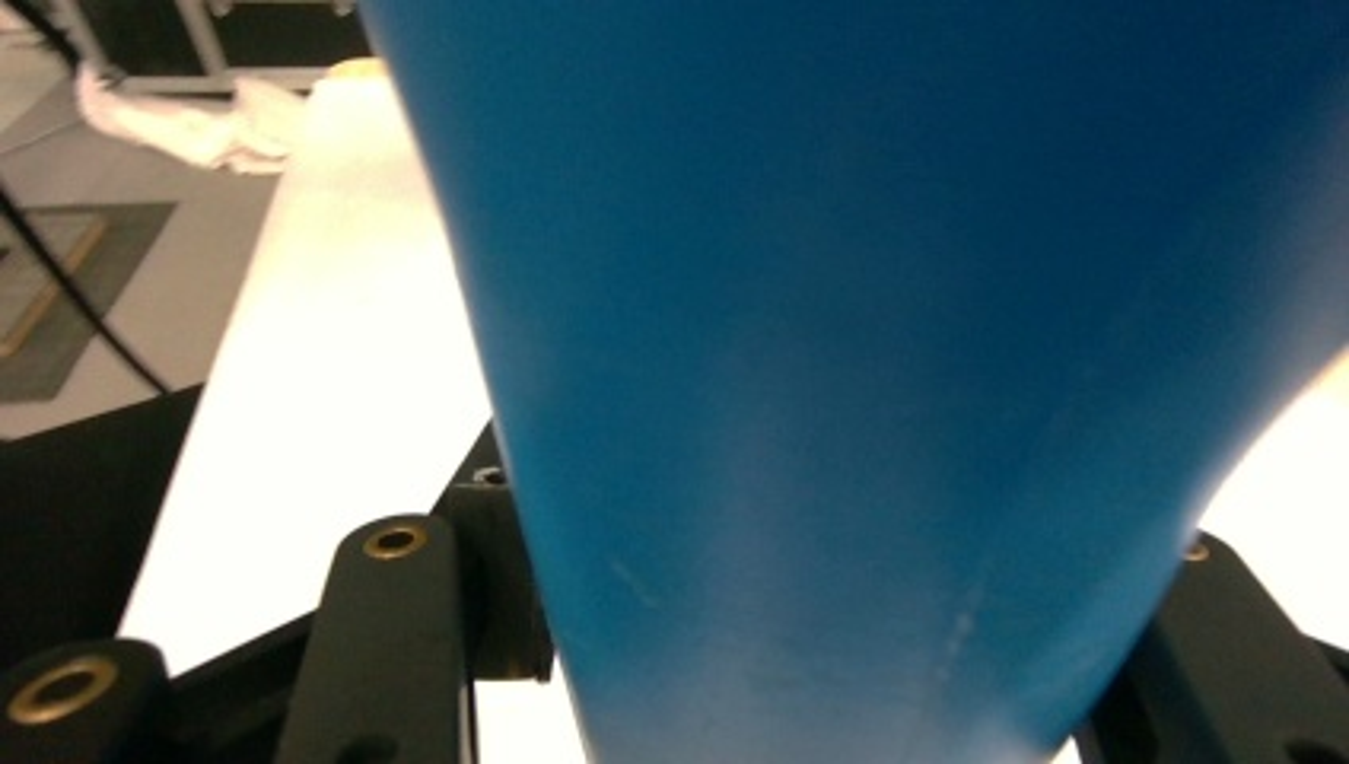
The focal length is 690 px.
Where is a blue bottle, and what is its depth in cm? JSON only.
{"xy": [860, 348], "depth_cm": 4.0}
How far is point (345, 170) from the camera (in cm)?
43.1
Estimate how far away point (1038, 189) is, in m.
0.034
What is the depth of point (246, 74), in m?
1.730
